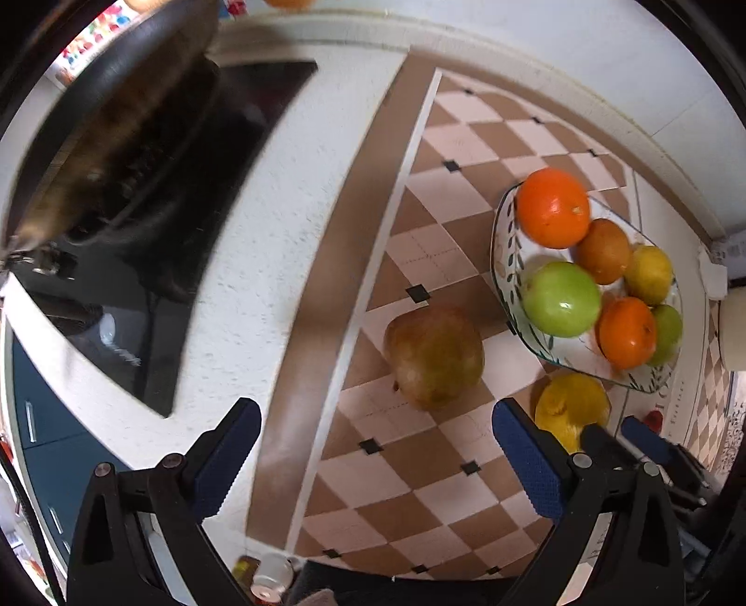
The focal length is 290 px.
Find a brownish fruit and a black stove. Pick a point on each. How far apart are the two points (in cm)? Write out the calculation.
Brownish fruit: pixel (433, 350), depth ≈ 14.6 cm
Black stove: pixel (159, 249), depth ≈ 20.6 cm
Difference in the image plane ≈ 24.6 cm
Depth difference = 20.6 − 14.6 = 6.0 cm
Total distance = √(difference in the image plane² + depth difference²) = √(24.6² + 6.0²) = 25.3 cm
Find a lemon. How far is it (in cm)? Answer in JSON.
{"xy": [573, 402], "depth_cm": 15.4}
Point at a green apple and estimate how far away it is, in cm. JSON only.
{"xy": [560, 293], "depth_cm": 15.3}
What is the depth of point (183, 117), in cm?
14.6
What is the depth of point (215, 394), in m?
0.202
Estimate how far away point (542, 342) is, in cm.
18.9
